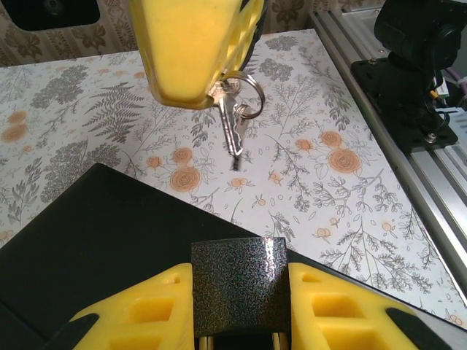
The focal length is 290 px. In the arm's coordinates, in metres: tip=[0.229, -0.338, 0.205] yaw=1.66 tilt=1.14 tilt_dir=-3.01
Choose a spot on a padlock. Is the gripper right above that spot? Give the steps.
Padlock: pixel (237, 269)
Spot straight below the gripper: (241, 279)
Offset right in the image: about -0.001 m
Offset up in the image: about -0.001 m
Image right, in the arm's axes = (cos(yaw), sin(yaw)) = (cos(1.66), sin(1.66)) = (-0.089, 0.996)
Image up, in the arm's axes = (-sin(yaw), cos(yaw)) = (-0.996, -0.089)
Move = offset right * image right + offset up * image up = -0.001 * (-0.089, 0.996) + (-0.001) * (-0.996, -0.089) = (0.001, -0.001) m
Goal = tip + move = (0.229, -0.338) + (0.001, -0.001) = (0.230, -0.339) m
Distance to move = sqrt(0.001^2 + (-0.001)^2) = 0.001 m
Lined up (within 0.02 m)? 0.001 < 0.02, so yes
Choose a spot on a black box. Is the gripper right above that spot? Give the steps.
Black box: pixel (95, 233)
Spot straight below the gripper: (241, 279)
Offset right in the image: about -0.070 m
Offset up in the image: about 0.029 m
Image right, in the arm's axes = (cos(yaw), sin(yaw)) = (cos(1.66), sin(1.66)) = (-0.089, 0.996)
Image up, in the arm's axes = (-sin(yaw), cos(yaw)) = (-0.996, -0.089)
Move = offset right * image right + offset up * image up = -0.070 * (-0.089, 0.996) + 0.029 * (-0.996, -0.089) = (-0.023, -0.072) m
Goal = tip + move = (0.229, -0.338) + (-0.023, -0.072) = (0.206, -0.410) m
Distance to move = sqrt((-0.023)^2 + (-0.072)^2) = 0.076 m
Lined up (within 0.02 m)? 0.076 >= 0.02, so no
